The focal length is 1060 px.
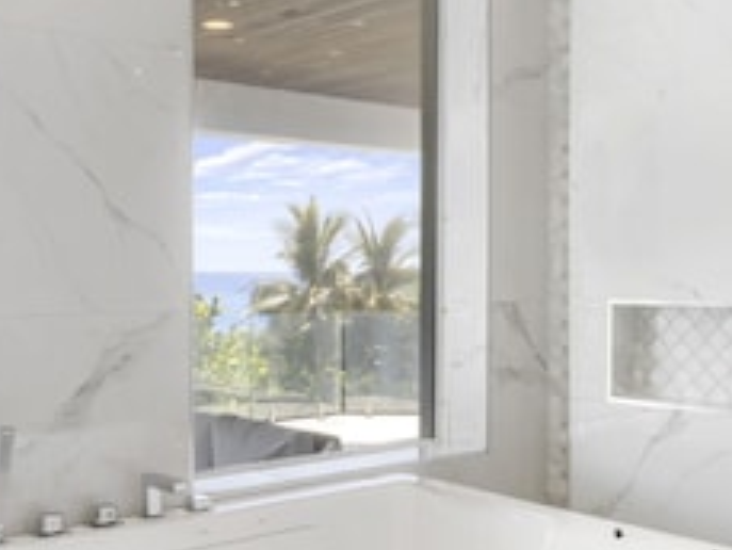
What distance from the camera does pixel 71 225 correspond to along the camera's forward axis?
231 cm

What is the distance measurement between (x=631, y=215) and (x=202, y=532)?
151cm

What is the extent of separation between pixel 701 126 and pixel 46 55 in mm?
1706

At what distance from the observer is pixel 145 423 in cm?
244

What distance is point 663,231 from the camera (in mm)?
2982

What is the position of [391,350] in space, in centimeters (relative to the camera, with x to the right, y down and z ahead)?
(7, 23, 327)

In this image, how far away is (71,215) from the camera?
2311 mm

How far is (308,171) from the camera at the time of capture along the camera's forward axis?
3.05 m

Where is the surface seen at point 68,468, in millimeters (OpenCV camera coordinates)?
(-661, 427, 2309)

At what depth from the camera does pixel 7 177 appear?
2.21 metres

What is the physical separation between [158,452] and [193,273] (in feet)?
1.45

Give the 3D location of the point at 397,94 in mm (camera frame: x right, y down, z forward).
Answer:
(92, -557, 3289)

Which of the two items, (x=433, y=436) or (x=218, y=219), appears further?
(x=433, y=436)

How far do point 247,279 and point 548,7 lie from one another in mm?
1293

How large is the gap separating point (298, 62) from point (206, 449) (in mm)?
1128

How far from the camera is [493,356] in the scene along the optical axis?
3.20 meters

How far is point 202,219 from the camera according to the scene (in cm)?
277

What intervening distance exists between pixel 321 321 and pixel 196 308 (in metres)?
0.48

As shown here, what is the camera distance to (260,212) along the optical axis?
2922 mm
